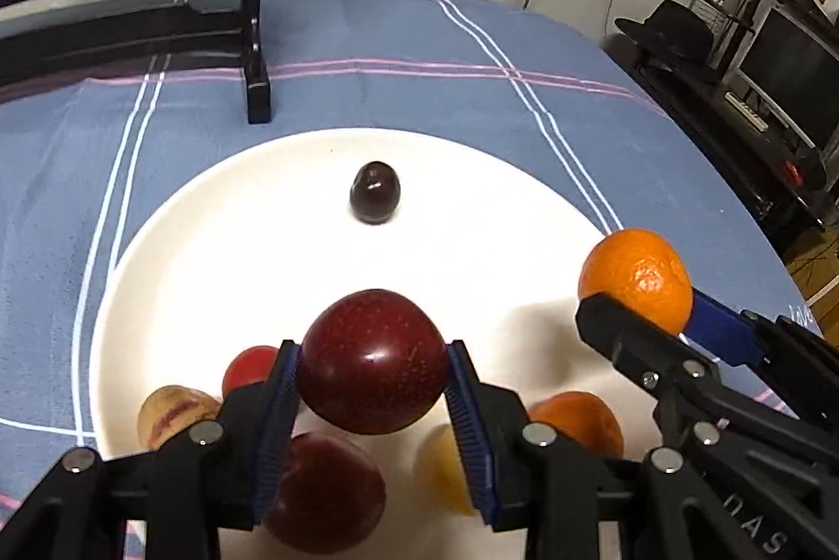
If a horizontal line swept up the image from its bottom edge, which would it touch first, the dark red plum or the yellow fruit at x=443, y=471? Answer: the yellow fruit
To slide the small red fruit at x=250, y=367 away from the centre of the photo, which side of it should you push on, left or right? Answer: right
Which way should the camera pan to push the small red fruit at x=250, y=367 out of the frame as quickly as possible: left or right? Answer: right
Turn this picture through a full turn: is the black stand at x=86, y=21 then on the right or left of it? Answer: left
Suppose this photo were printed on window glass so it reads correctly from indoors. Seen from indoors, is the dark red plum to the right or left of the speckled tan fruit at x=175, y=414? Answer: right
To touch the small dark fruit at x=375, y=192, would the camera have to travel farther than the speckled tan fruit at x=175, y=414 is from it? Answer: yes
